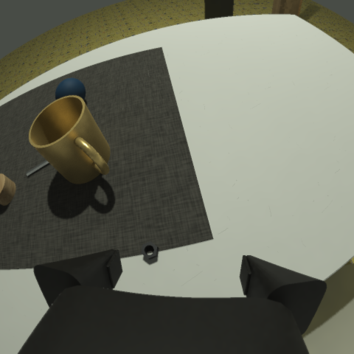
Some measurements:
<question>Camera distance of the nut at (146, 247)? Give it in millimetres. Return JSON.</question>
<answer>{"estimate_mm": 216}</answer>
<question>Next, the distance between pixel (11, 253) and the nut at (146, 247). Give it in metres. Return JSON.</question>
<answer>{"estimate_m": 0.211}</answer>
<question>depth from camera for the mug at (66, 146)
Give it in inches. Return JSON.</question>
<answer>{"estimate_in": 8.2}</answer>
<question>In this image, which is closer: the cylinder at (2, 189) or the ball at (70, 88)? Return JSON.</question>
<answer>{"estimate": "cylinder"}</answer>
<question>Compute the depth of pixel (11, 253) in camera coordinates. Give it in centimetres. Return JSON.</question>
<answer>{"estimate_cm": 23.1}</answer>
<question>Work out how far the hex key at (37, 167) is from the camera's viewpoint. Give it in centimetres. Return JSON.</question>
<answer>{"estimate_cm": 28.8}</answer>
